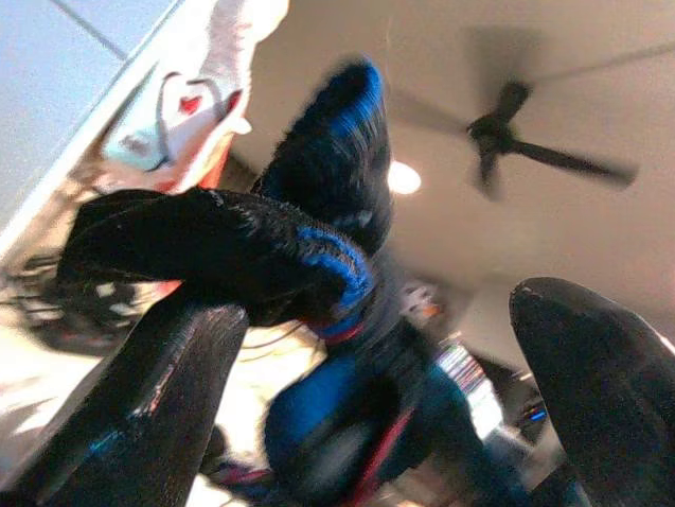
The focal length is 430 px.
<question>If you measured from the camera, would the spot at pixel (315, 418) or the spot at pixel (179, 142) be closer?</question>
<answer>The spot at pixel (315, 418).</answer>
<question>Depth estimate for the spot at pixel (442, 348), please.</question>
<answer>Approx. 14.1 cm.</answer>
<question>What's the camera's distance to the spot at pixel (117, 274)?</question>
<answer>Approx. 8.3 cm.</answer>
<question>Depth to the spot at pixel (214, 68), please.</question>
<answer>Approx. 45.4 cm.</answer>
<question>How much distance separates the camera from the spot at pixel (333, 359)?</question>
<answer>Approx. 12.7 cm.</answer>
